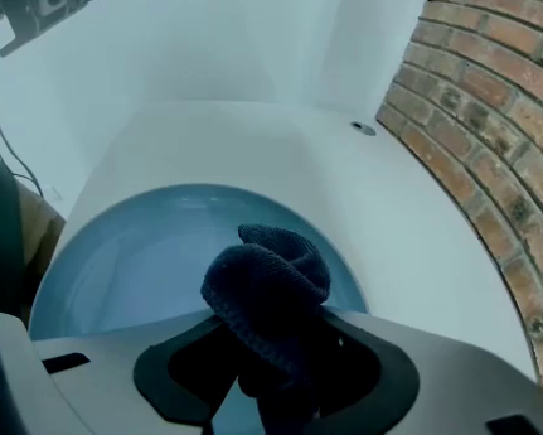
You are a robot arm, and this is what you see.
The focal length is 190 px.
Input: Give the depth of the blue plate at (136, 259) relative to the camera. In cm, please. Just the number.
Output: 14.5
Input: Give the depth of the white table at (242, 144) relative to the camera. In cm, please. Just the number.
Output: 28.0
Input: Give the depth of the point at (285, 172) relative to the camera. In cm, please. Just the number.
Output: 25.2
Input: Give the depth of the point at (218, 124) relative to the camera. In cm, please. Just the number.
Output: 31.1
Input: Give the depth of the point at (376, 124) relative to the camera. In cm, please. Just the number.
Output: 44.9
Input: Give the depth of the point at (185, 112) relative to the camera. In cm, please. Just the number.
Output: 32.7
Input: How far into the scene is the point at (180, 148), counting from the camera? In cm, please. Just the number.
Output: 25.6
